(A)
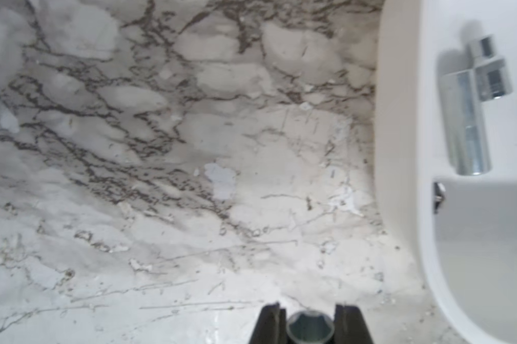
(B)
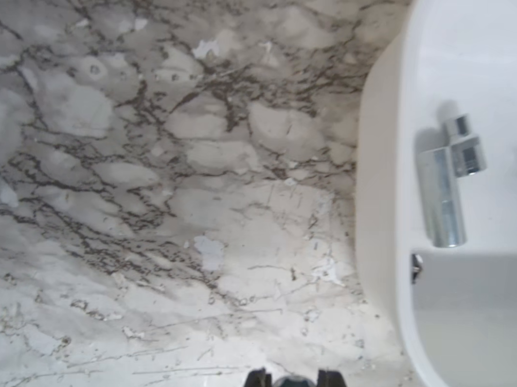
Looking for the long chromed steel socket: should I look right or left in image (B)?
Right

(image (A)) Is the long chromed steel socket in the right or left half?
Right

